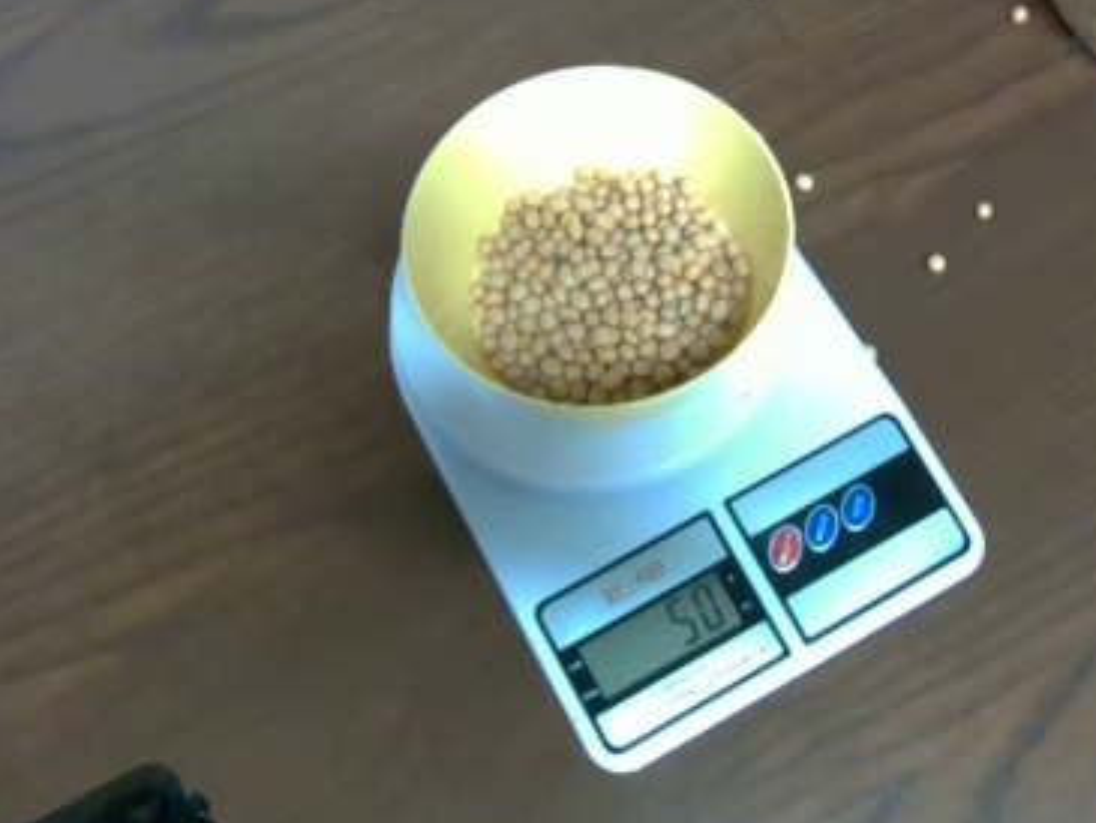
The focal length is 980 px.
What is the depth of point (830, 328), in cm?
35.1
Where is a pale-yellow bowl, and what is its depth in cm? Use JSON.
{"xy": [611, 118], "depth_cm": 32.8}
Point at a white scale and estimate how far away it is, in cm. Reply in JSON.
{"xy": [704, 575], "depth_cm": 32.7}
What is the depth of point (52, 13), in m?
0.437
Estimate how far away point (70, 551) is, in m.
0.357
